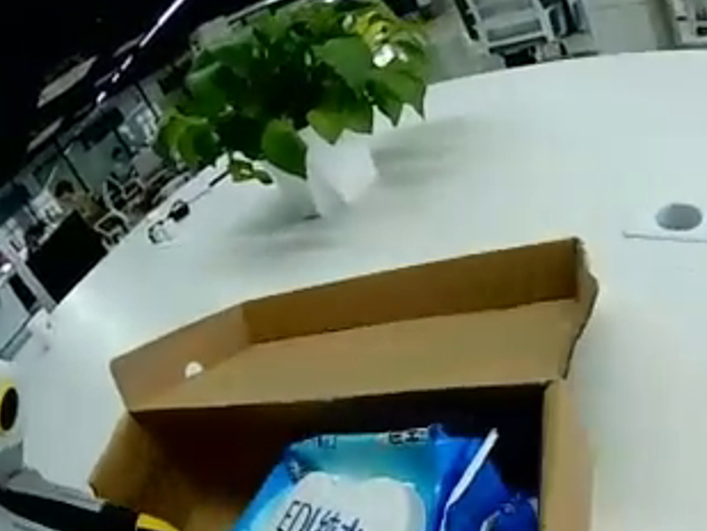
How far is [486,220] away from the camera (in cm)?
45.6

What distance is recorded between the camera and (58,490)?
0.706 feet

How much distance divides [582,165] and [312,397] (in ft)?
1.27

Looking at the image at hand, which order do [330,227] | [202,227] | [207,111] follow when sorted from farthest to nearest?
[202,227], [330,227], [207,111]

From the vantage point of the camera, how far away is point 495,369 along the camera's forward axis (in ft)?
0.63

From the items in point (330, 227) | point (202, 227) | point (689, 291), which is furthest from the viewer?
point (202, 227)

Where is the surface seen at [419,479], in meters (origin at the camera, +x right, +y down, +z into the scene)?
(0.019, 0.063, 0.132)

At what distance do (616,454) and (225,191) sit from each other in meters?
1.15

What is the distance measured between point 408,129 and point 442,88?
9.45 inches

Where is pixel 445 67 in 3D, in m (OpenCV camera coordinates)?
(0.836, -2.009, 4.503)

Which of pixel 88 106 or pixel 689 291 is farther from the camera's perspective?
pixel 88 106

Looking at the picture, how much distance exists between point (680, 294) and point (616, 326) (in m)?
0.05

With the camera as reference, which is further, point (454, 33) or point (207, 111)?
point (454, 33)

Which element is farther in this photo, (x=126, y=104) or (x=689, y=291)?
(x=126, y=104)

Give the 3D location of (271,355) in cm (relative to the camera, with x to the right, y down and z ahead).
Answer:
(-6.3, 6.7, 35.8)

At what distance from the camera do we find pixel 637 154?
0.43 m

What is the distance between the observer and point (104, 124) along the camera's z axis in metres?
5.55

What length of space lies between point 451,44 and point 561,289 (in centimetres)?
492.2

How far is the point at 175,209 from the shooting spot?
48.66 inches

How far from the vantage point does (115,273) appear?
1.20 m

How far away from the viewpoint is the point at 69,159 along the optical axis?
543.2 cm

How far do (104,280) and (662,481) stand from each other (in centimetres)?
133.7

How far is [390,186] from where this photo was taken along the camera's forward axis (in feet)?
2.15
